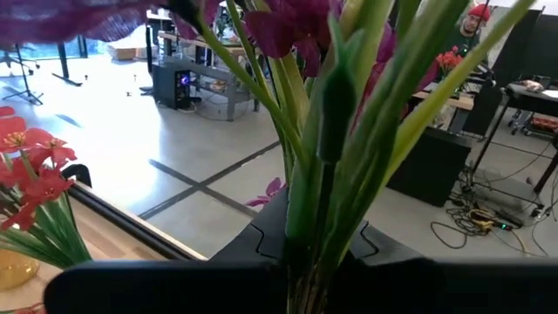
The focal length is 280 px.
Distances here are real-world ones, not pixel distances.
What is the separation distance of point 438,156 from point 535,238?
971mm

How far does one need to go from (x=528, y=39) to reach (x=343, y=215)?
301.5cm

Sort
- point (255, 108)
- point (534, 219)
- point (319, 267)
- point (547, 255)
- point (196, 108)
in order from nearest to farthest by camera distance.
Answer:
1. point (319, 267)
2. point (547, 255)
3. point (534, 219)
4. point (196, 108)
5. point (255, 108)

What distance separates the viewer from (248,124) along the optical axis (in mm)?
3535

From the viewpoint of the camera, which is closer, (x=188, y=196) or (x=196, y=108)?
(x=188, y=196)

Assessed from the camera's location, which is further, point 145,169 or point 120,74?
point 120,74

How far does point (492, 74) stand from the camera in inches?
94.73

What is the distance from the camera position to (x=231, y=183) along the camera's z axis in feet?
7.59

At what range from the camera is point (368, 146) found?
6.7 centimetres

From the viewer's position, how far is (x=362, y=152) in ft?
0.22

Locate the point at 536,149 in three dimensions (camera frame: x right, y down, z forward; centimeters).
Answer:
(328.2, -6.2, 354.5)

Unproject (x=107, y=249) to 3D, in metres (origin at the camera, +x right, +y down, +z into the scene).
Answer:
(-0.300, 0.168, 0.495)

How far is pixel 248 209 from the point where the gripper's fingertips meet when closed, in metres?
1.98

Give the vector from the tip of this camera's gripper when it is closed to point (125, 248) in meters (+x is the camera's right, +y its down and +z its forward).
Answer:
(-0.285, 0.149, 0.395)

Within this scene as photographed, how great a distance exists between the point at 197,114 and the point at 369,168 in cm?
373.2

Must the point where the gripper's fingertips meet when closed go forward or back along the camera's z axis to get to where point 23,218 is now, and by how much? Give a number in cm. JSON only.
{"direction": "forward", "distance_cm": 10.9}

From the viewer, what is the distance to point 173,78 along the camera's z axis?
133.25 inches

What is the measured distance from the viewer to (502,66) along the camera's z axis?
2364mm

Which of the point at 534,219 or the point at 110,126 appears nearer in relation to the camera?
the point at 534,219

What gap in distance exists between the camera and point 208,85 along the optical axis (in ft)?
11.94

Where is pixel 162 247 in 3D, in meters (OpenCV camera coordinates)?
(-0.205, 0.165, 0.502)

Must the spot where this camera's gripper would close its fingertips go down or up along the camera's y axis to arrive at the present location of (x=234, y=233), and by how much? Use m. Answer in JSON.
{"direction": "down", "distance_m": 0.483}

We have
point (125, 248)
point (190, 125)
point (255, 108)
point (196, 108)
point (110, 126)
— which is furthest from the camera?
point (255, 108)

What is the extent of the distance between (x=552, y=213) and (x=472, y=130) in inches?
39.23

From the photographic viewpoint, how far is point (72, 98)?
3502 mm

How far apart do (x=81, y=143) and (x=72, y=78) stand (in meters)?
1.89

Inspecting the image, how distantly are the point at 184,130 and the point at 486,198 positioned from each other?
3.08m
